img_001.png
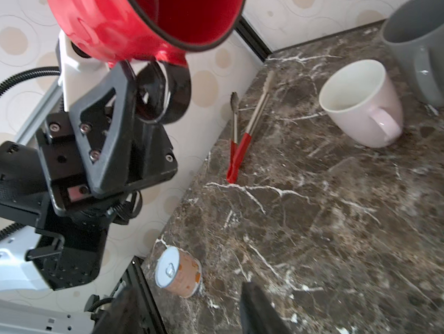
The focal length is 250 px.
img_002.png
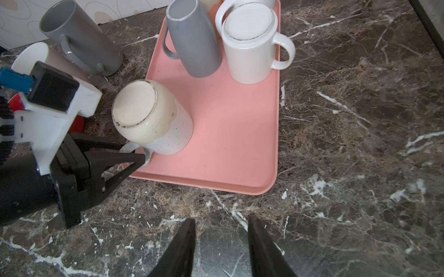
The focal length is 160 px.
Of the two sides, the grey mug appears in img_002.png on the left.
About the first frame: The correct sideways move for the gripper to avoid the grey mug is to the left.
